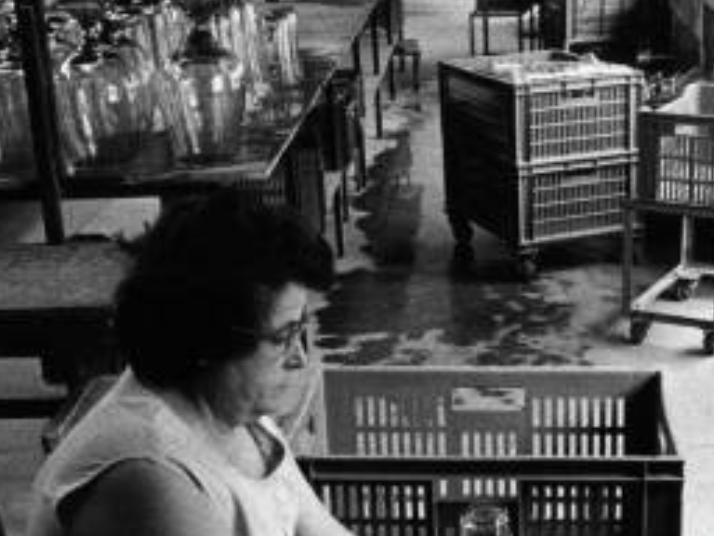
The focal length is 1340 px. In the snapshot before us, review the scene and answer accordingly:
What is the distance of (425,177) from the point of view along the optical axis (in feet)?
27.4

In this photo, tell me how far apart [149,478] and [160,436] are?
62mm

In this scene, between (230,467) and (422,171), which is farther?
(422,171)

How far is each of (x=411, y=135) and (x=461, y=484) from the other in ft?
24.8

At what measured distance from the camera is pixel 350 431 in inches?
101

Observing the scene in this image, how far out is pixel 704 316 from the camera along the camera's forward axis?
17.3ft

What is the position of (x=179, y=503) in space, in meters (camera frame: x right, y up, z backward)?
(-0.21, -0.29, -1.64)

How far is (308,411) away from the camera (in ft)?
8.08

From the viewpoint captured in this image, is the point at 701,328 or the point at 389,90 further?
the point at 389,90

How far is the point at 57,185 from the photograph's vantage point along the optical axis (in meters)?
3.59

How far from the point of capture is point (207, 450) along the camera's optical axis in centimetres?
178

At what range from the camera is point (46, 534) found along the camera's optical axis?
1.75 m

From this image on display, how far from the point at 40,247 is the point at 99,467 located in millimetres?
2078

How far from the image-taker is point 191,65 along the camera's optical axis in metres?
4.22

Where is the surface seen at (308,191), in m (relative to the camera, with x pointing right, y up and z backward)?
(-0.19, 0.32, -5.76)

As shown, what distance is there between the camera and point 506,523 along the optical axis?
195 cm

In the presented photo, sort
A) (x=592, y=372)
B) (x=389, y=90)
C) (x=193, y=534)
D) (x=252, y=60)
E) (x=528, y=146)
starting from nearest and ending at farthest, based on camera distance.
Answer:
(x=193, y=534), (x=592, y=372), (x=252, y=60), (x=528, y=146), (x=389, y=90)

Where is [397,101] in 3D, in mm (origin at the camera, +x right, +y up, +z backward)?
(344, 1329, -11076)

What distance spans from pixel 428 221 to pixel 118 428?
572 cm

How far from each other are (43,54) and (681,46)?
6.04 meters

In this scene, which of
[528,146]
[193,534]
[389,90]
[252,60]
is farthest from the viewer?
[389,90]

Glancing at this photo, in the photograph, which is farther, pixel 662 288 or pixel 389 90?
pixel 389 90

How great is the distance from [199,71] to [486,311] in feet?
6.68
